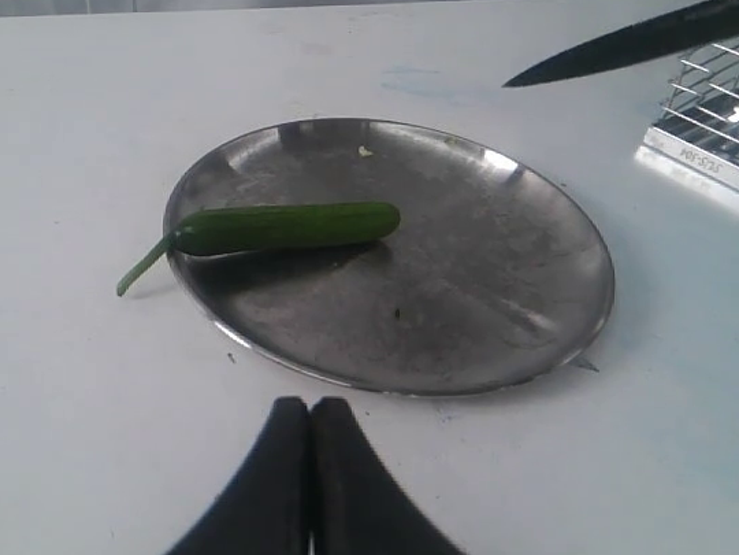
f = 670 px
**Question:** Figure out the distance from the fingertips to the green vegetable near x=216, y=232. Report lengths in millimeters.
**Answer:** 228 mm, roughly.

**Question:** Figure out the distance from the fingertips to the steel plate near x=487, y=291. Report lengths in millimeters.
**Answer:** 255 mm, roughly.

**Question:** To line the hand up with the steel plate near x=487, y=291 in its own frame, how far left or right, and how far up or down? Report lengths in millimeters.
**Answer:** Go 96 mm right and 65 mm down.

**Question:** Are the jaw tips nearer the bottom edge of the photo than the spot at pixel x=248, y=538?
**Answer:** No.

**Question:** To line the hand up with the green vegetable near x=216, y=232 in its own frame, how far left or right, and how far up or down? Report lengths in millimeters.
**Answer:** Go 44 mm left and 30 mm down.

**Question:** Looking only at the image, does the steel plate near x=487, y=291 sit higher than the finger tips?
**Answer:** Yes.

